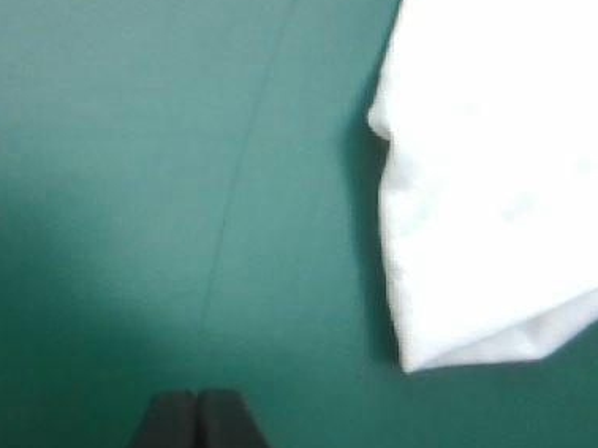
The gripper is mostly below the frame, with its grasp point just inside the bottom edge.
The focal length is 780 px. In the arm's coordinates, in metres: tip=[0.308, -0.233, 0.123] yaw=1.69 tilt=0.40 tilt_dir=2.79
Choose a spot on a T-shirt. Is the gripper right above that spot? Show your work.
T-shirt: pixel (546, 138)
Going straight down, the gripper lands at: (156, 387)
Error right in the image ≈ 0.089 m
Error up in the image ≈ 0.052 m
Image right, in the arm's axes = (cos(yaw), sin(yaw)) = (cos(1.69), sin(1.69)) = (-0.119, 0.993)
Image up, in the arm's axes = (-sin(yaw), cos(yaw)) = (-0.993, -0.119)
Move = error right × image right + error up × image up = 0.089 × (-0.119, 0.993) + 0.052 × (-0.993, -0.119) = (-0.062, 0.082) m
Target = tip + move = (0.308, -0.233) + (-0.062, 0.082) = (0.246, -0.151) m
Distance to move = √((-0.062)² + 0.082²) = 0.103 m
Lined up (within 0.02 m)? 0.103 ≥ 0.02, so no
